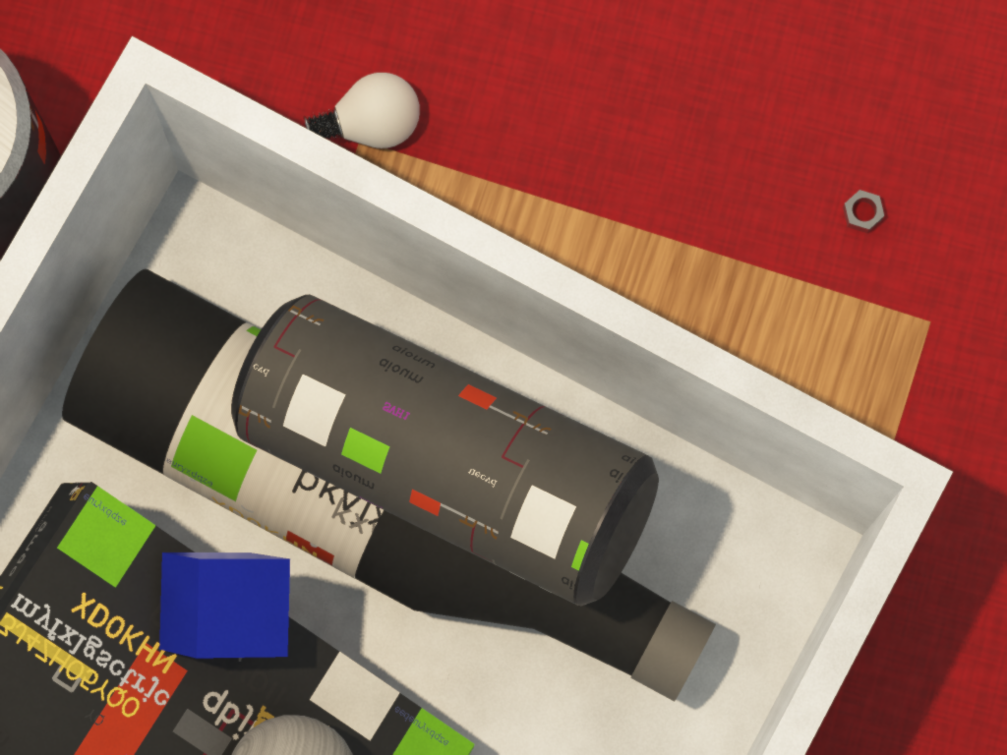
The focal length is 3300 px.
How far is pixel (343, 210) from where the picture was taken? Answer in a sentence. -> The depth is 109.9 cm.
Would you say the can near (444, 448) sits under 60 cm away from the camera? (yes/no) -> No
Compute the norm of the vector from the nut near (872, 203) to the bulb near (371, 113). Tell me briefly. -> About 18.3 cm apart.
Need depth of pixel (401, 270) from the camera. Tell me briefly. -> Maybe 114.6 cm.
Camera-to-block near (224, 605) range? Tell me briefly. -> About 104.7 cm.
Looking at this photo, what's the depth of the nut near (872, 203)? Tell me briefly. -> 118.3 cm or so.
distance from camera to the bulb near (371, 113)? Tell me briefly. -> Estimated at 116.6 cm.
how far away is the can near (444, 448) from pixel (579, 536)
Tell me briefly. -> Roughly 5.2 cm.
